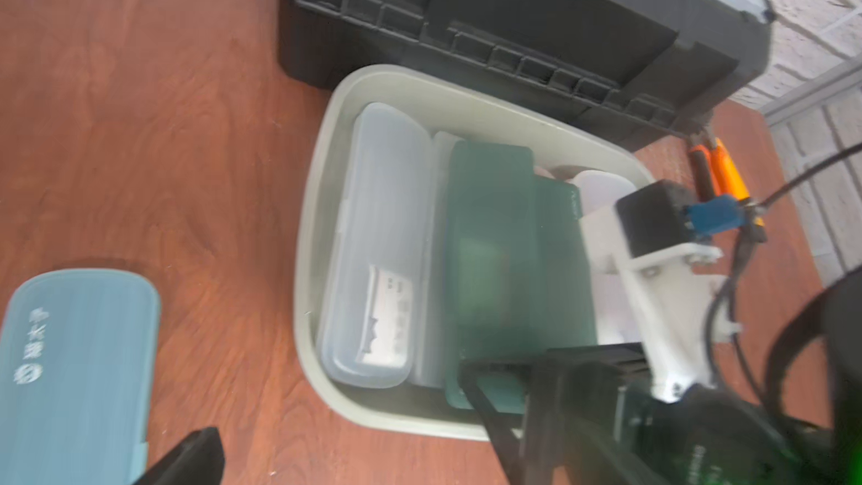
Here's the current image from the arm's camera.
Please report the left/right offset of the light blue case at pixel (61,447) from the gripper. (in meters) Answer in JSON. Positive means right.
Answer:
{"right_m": -0.184}
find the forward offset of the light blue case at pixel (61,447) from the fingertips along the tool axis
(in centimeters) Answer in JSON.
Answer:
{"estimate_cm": 6.8}
